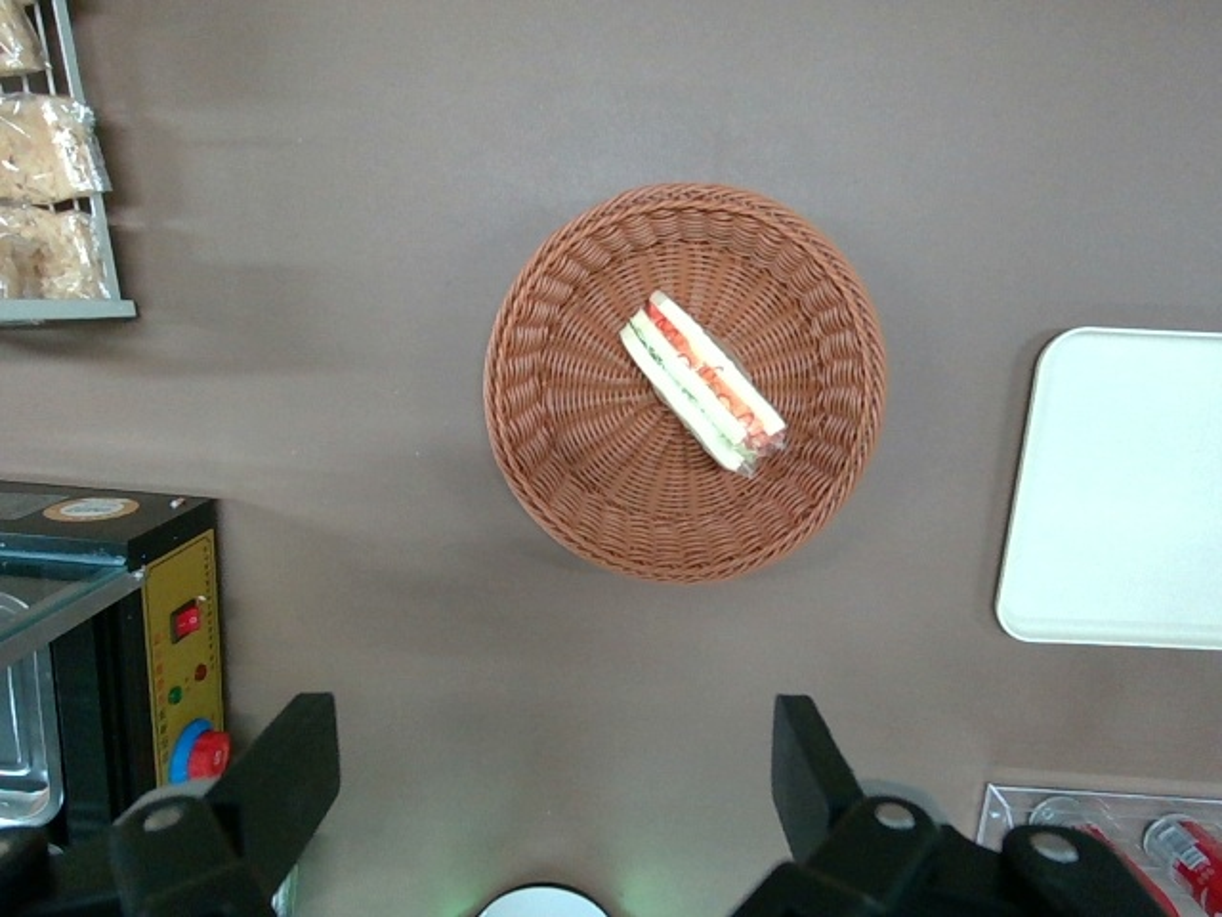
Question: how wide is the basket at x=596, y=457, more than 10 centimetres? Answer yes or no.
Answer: yes

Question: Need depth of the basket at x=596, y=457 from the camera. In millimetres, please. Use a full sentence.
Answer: In this image, the depth of the basket at x=596, y=457 is roughly 596 millimetres.

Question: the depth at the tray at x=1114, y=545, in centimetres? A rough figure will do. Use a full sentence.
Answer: The z-distance from the camera to the tray at x=1114, y=545 is 61 centimetres.

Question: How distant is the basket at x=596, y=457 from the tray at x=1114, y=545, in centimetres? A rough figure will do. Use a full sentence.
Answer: Taking depth into account, the tray at x=1114, y=545 and the basket at x=596, y=457 are 44 centimetres apart.

